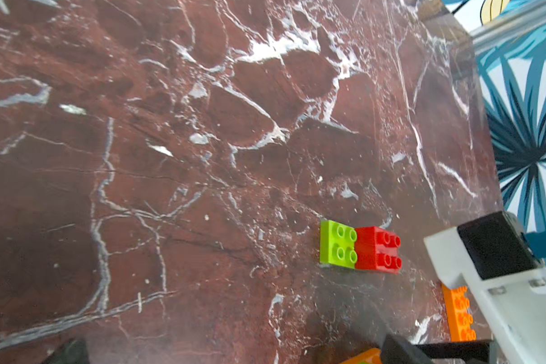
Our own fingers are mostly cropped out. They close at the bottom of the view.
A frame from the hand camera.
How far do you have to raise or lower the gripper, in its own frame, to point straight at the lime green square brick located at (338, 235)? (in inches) Down: 2.3 in
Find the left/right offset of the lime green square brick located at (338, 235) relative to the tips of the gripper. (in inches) Right: 3.3 in
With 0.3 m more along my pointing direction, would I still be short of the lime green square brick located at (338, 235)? No
